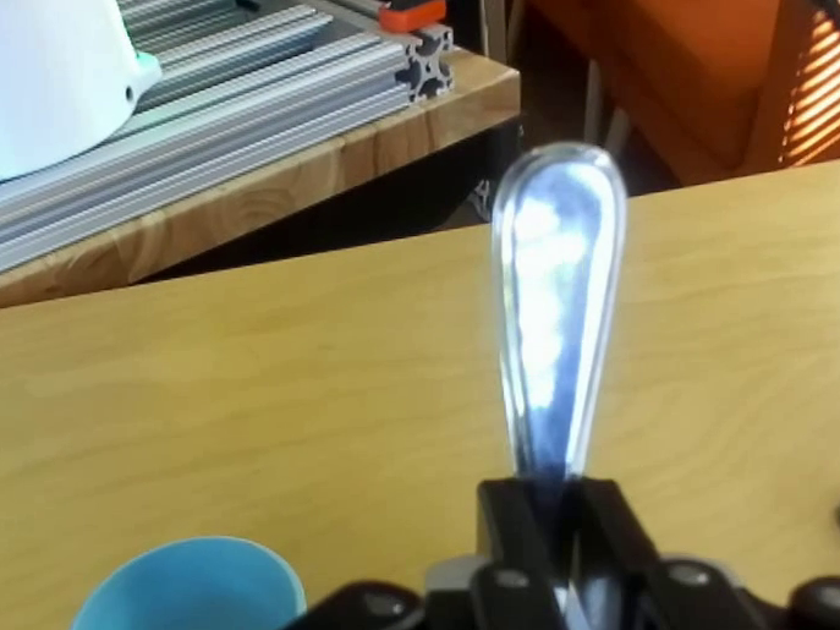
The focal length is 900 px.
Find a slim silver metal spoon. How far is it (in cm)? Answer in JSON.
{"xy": [563, 267], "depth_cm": 15.8}
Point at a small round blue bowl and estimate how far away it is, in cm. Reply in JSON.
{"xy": [174, 626], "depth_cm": 28.2}
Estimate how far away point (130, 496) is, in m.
0.34
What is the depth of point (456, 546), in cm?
31.4
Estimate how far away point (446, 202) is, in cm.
61.1
